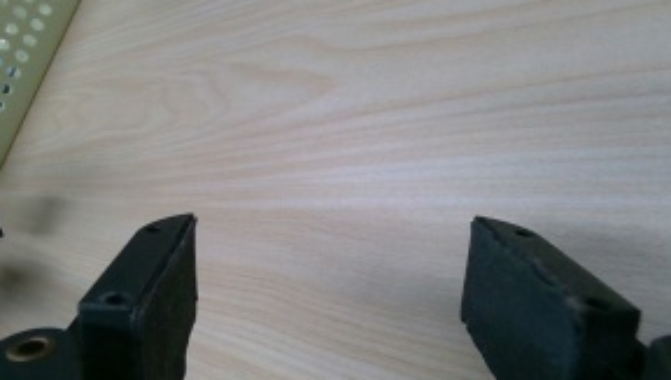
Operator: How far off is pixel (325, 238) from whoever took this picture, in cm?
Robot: 16.2
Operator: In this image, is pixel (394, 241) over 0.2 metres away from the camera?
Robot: nope
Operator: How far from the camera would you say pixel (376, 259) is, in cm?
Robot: 14.8
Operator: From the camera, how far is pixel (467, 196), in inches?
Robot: 5.5
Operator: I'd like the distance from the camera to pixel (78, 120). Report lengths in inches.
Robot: 12.7
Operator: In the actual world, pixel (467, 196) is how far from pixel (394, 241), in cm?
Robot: 2.3
